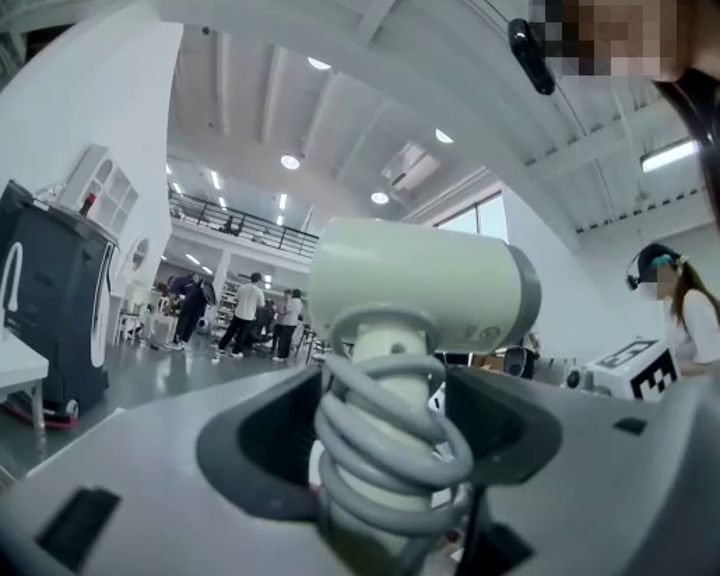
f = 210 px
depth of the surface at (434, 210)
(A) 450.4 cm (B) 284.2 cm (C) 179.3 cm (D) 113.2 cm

(A)

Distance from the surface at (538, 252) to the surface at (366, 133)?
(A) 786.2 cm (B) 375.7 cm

(B)

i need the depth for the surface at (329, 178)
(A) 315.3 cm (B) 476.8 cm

(B)

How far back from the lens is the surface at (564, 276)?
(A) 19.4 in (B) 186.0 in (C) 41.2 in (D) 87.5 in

(D)

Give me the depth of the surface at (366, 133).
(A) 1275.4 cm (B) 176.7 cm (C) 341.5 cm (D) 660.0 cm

(C)

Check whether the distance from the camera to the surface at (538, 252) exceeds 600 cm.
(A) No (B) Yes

(A)

